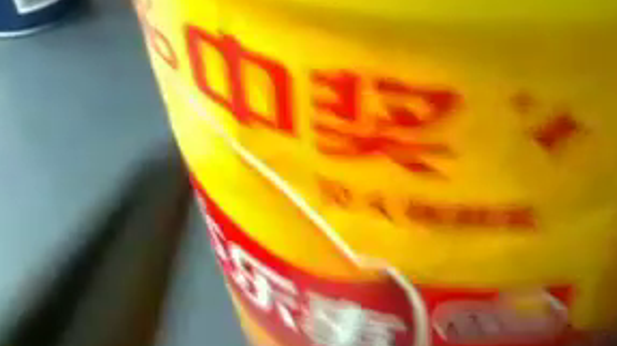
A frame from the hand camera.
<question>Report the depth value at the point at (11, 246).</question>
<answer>around 11.8 in</answer>
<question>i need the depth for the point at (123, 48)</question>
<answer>around 15.4 in</answer>
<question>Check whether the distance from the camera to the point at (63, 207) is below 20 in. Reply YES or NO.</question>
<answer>YES</answer>
